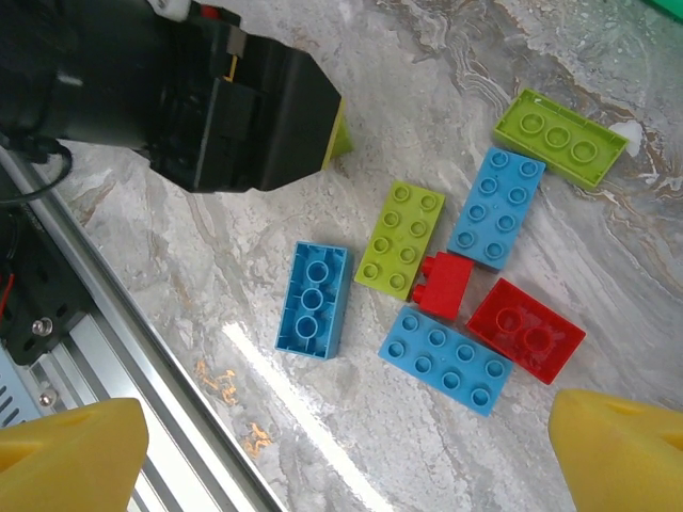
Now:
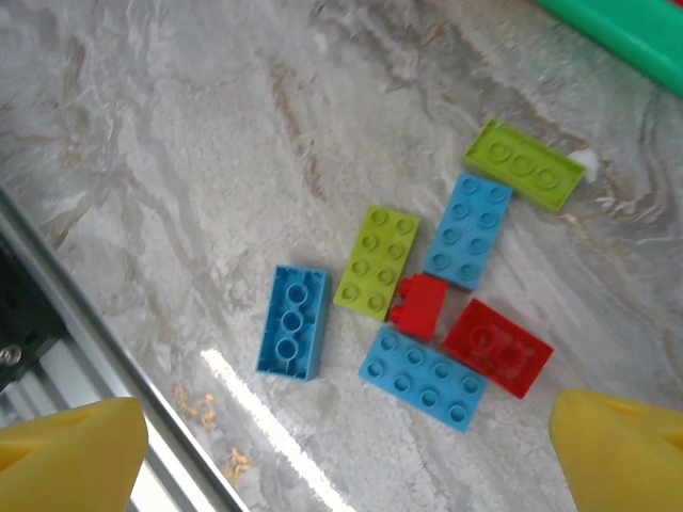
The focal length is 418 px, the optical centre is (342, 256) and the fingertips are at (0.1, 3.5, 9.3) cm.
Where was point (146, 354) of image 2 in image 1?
[170, 329]
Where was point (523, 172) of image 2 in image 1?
[558, 146]
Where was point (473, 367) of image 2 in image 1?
[498, 350]
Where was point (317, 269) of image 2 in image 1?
[338, 247]
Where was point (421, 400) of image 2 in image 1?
[442, 382]
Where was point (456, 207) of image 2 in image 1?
[484, 183]
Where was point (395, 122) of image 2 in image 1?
[422, 94]
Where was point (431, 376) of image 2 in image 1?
[454, 357]
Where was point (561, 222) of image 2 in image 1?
[599, 199]
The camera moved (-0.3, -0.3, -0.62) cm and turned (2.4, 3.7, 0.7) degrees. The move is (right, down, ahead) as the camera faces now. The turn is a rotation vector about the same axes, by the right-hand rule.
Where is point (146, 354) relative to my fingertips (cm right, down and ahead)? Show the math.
Same point in image 1: (170, 329)
Lens distortion: small
With the camera's turn undone = (170, 329) rotated by (-2.4, -3.7, -0.7) degrees = (137, 352)
Shift in x = 137 - 146 = -9 px, too small to triangulate
Depth by eye ~ 27.8 cm
Right of the camera ~ -13.2 cm
Down from the camera ~ 6.6 cm
Offset = (right, down, depth) - fingertips = (-13.2, 6.6, 27.8) - (0.1, 3.5, 9.3) = (-13.3, 3.1, 18.5) cm
Between the fingers? no
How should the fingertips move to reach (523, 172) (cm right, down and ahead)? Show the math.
Same point in image 1: (558, 146)
Lens distortion: small
With the camera's turn undone = (558, 146) rotated by (-2.4, -3.7, -0.7) degrees = (522, 165)
Shift in y = 165 - 172 = -7 px, too small to triangulate
Depth by eye ~ 24.7 cm
Right of the camera = (x - centre x) * depth / focal length = (523 - 342) * 24.7 / 418 = 10.7 cm
Down from the camera = (y - centre y) * depth / focal length = (172 - 256) * 24.7 / 418 = -5.0 cm
Offset = (right, down, depth) - fingertips = (10.7, -5.0, 24.7) - (0.1, 3.5, 9.3) = (10.6, -8.5, 15.4) cm
Between the fingers? no
